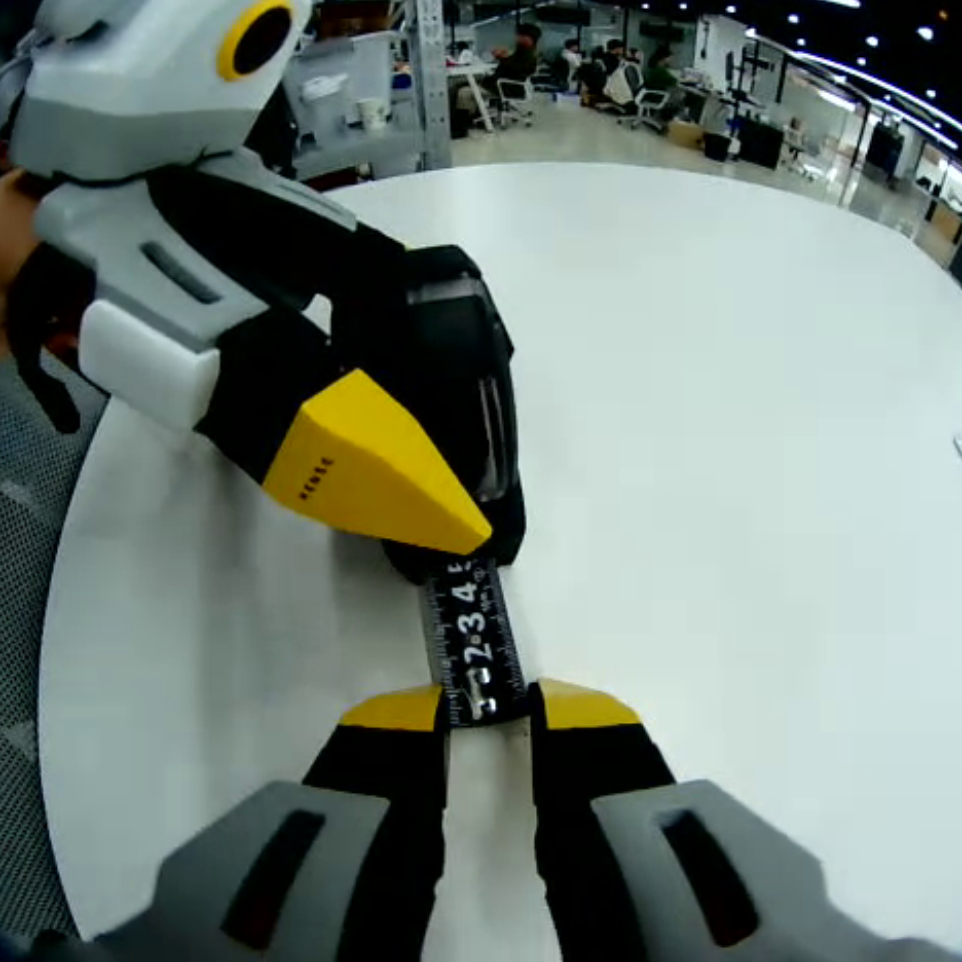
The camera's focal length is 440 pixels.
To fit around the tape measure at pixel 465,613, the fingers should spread 2 cm.
